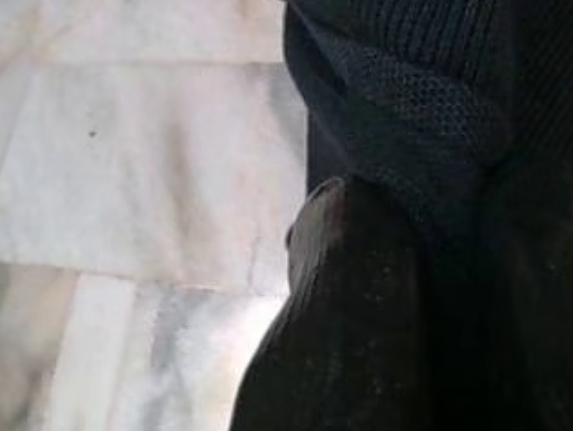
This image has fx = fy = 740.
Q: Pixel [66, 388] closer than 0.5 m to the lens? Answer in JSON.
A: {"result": false}
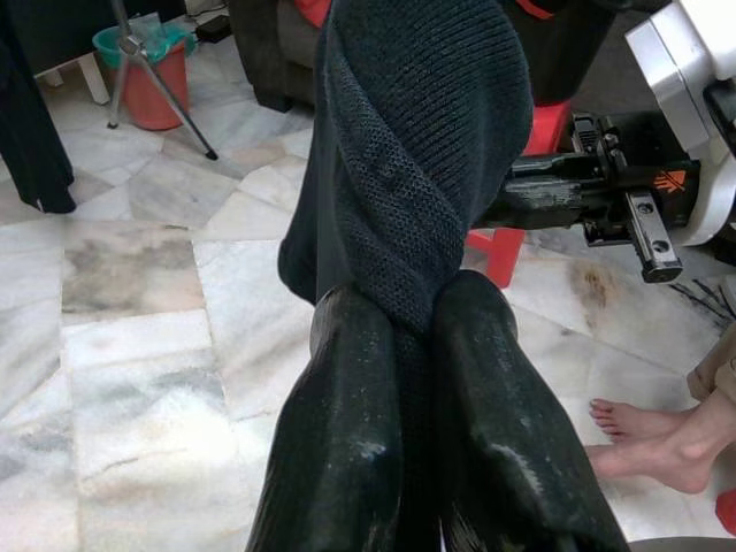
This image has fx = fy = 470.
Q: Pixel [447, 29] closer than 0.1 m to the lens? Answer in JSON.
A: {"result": true}
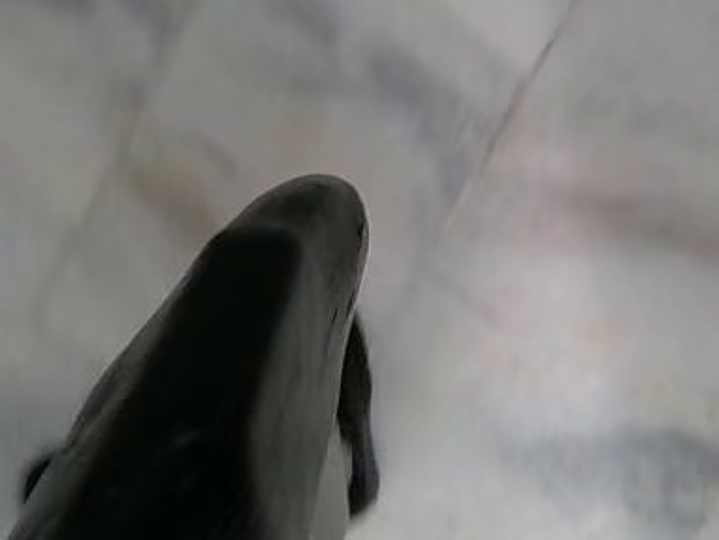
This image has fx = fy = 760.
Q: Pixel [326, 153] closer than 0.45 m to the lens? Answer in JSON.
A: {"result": false}
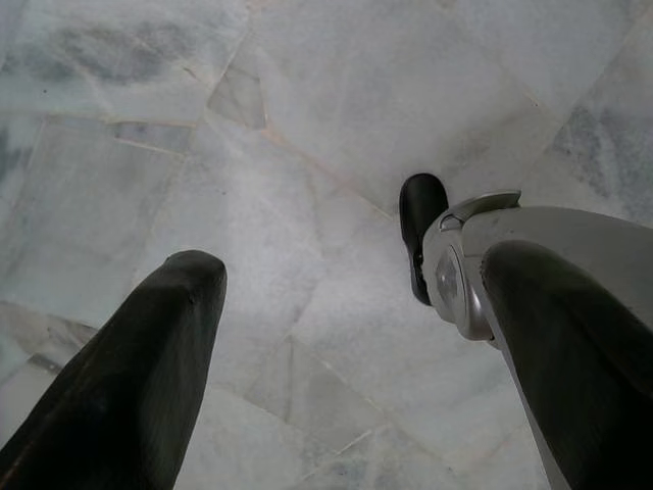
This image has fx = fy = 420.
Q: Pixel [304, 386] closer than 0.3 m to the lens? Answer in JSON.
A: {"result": false}
